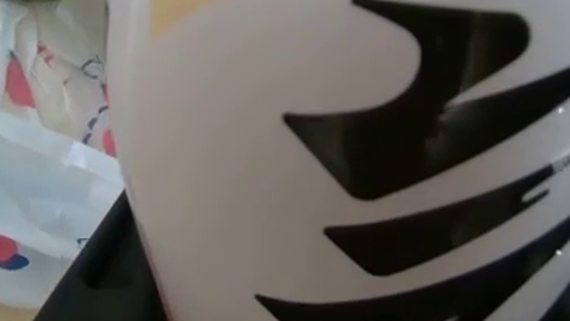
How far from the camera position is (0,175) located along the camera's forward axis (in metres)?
0.17

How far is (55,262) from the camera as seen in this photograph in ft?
0.61

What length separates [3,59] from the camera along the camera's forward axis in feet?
0.83

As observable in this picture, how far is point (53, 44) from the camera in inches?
11.53

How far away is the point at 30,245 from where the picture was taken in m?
0.18

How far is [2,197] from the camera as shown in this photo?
16.9 cm

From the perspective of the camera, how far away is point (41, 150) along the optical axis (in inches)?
7.21

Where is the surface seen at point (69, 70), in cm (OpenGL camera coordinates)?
(-12.5, 5.2, -29.7)

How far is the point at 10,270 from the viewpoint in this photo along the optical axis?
0.18m

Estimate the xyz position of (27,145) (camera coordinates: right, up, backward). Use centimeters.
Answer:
(-8.9, 0.5, -17.9)

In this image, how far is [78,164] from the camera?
0.19 meters
